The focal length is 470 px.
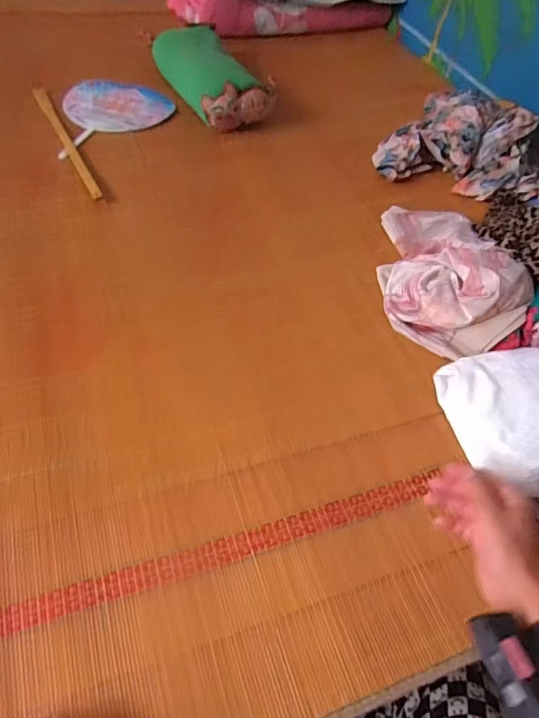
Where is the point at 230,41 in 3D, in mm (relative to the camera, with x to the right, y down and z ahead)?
(-107, -869, 1273)

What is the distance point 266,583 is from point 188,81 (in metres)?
1.063

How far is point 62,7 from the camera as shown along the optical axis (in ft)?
4.341

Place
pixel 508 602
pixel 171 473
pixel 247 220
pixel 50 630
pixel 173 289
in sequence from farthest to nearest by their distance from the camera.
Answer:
pixel 247 220
pixel 173 289
pixel 171 473
pixel 50 630
pixel 508 602

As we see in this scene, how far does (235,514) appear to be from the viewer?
0.512m

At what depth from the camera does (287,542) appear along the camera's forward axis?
1.639ft

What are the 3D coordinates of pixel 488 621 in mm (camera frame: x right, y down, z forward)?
(166, 199, 354)

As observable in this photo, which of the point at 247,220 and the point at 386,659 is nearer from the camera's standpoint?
the point at 386,659

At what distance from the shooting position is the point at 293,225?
79.7cm

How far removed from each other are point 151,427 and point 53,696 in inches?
10.63

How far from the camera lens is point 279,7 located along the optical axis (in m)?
1.268

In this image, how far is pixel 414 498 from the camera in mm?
542

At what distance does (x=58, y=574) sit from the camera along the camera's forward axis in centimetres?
46.3

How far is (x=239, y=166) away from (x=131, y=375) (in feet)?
1.681

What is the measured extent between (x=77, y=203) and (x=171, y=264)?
0.784ft

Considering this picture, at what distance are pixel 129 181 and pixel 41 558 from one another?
65.0 cm

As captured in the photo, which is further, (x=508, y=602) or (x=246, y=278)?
(x=246, y=278)

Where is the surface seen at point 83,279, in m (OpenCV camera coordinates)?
(-0.284, -0.122, 0.711)

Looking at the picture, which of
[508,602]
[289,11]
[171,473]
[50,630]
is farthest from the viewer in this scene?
[289,11]

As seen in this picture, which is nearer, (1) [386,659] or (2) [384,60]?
(1) [386,659]

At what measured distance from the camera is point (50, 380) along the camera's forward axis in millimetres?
594

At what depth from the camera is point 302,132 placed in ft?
3.400

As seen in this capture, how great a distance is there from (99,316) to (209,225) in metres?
0.246
